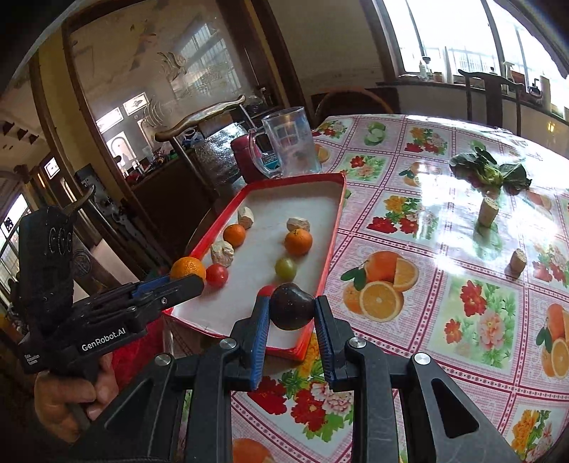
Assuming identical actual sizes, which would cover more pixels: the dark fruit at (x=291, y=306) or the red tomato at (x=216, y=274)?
The dark fruit.
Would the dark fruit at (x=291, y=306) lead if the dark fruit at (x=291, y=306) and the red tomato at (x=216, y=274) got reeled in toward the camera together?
Yes.
